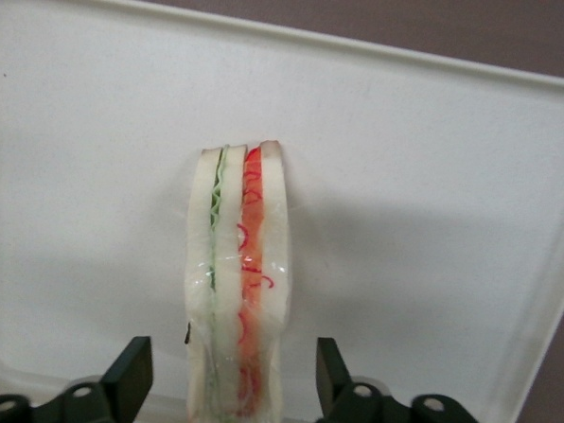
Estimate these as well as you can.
1. How close are the fingertips to the sandwich, distance-wise? Roughly is fine. Reply in plain English.
Looks like 29 mm.
2. What is the current distance between the fingertips and the tray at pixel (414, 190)? Roughly is fine. Reply in plain English.
About 139 mm straight-line.
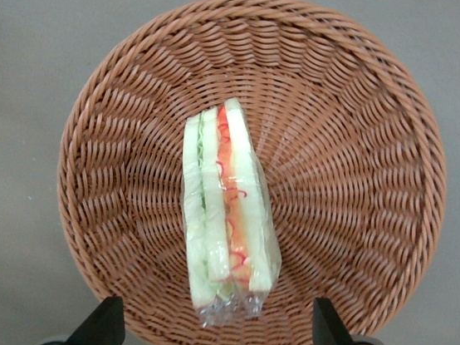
3. How close are the fingertips to the sandwich at pixel (226, 214), distance-wise? Roughly is fine. Reply in plain English.
Looks like 54 mm.
